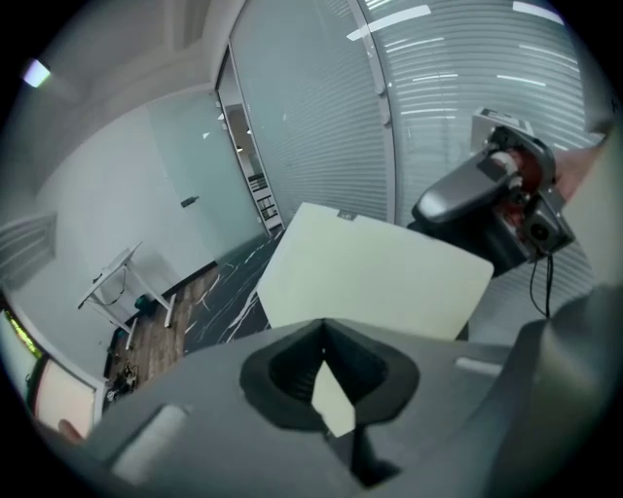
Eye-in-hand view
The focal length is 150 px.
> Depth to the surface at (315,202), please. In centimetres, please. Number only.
89.1
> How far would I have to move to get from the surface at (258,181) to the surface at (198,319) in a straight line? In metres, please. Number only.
2.214
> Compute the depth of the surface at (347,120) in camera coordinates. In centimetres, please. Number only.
44.9
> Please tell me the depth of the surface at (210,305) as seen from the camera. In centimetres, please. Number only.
40.0
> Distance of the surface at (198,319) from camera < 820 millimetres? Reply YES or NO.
YES
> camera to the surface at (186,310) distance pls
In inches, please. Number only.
51.4
